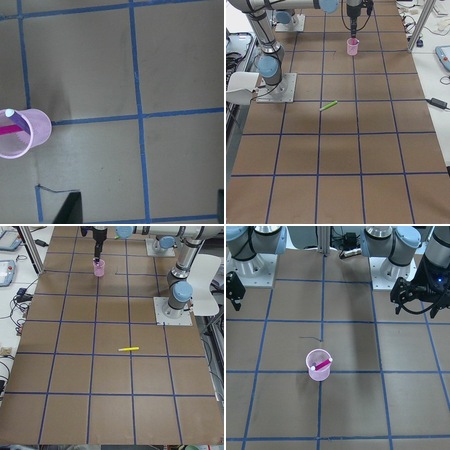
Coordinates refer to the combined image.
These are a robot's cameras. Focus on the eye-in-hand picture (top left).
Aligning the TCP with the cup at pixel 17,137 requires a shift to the left.
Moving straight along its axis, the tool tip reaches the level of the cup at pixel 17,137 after 33.5 cm.
